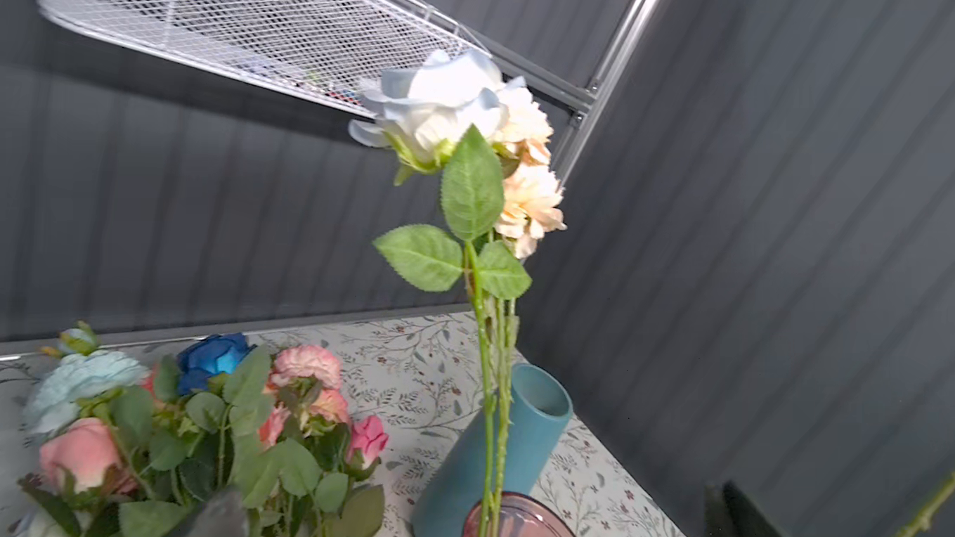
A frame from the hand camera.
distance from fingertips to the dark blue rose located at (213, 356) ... 40.8 cm
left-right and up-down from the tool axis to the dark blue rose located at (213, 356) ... left 23.7 cm, down 19.2 cm
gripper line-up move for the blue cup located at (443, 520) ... left 3.5 cm, down 37.3 cm
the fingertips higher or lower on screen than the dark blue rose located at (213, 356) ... lower
